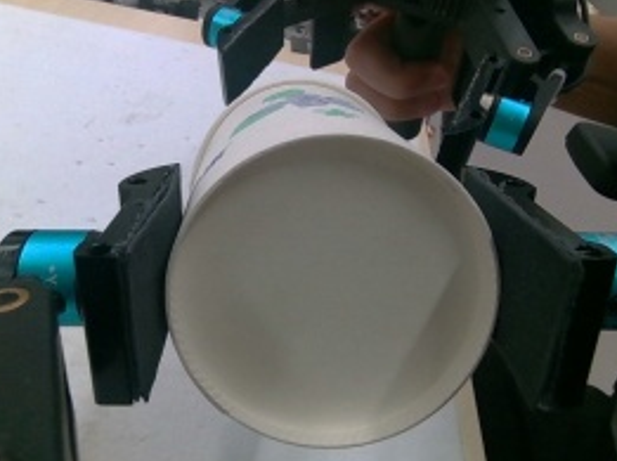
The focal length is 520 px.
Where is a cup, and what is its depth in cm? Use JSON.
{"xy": [332, 275], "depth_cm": 8.0}
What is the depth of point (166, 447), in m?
0.189
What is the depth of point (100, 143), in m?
0.338
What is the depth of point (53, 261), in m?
0.077
